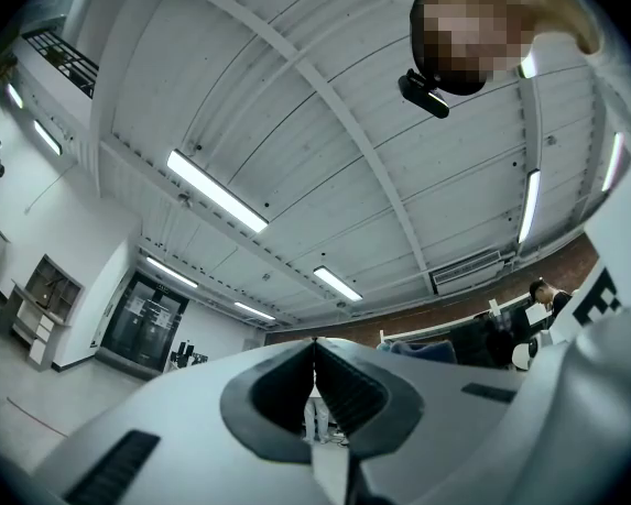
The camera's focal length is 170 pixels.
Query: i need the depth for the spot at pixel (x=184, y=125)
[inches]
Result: approximately 48.1 in
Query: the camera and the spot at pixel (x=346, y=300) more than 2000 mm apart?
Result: yes
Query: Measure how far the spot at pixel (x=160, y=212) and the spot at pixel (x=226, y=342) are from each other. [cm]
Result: approximately 412.4 cm
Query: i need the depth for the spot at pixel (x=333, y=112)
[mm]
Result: approximately 1216 mm
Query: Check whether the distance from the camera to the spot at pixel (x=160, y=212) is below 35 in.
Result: no
